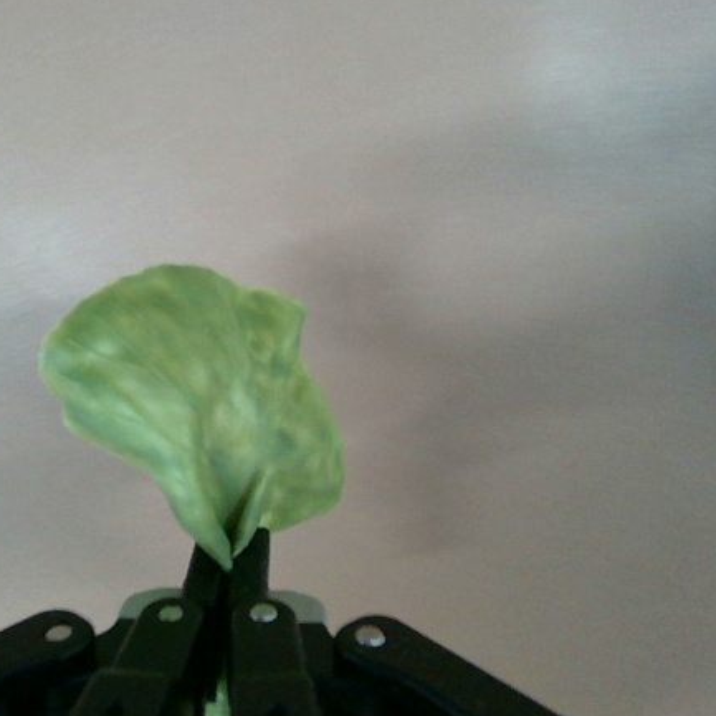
<question>the leaf at (195, 419) how wide</question>
<answer>48 mm</answer>
<question>What depth does the camera see the leaf at (195, 419) at?</question>
<answer>135 mm</answer>
<question>Longest visible extent of the leaf at (195, 419)?</question>
<answer>72 mm</answer>
